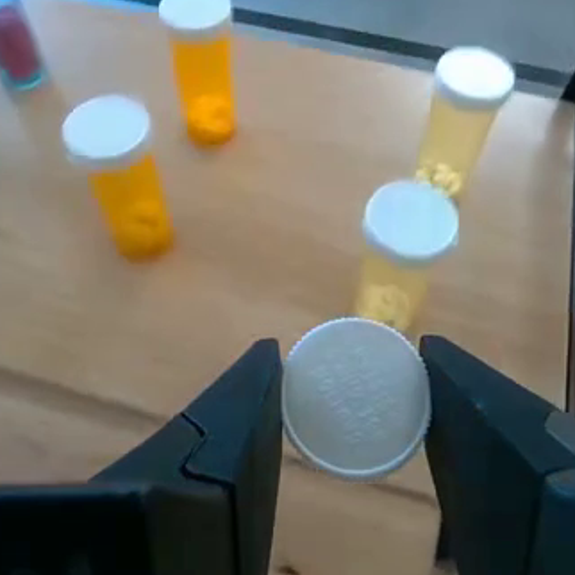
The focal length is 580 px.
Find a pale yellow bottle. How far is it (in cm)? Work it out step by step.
Location: (472, 72)
Edge pixels: (430, 105), (488, 133)
Apparent size = √((488 − 430)² + (133 − 105)²) = 64 px
Actual size ≈ 2.3 cm
Depth = focal length × actual size ÷ apparent size = 580 × 2.3 ÷ 64 = 20.8 cm
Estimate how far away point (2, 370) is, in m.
0.201
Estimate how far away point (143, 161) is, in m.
0.184
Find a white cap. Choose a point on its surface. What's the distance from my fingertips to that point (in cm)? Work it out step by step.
Where the fingertips would meet: at (355, 361), depth ≈ 10.9 cm
White cap: at (356, 386), depth ≈ 9.6 cm
Ahead = object depth − fingertip depth = 9.6 − 10.9 = -1.3 cm
Right of the fingertips ≈ -0.1 cm
Down from the fingertips ≈ 0.2 cm
Distance = √(ahead² + right² + down²) = √((-1.3)² + (-0.1)² + 0.2²) = 1.3 cm
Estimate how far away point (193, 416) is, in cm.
7.3
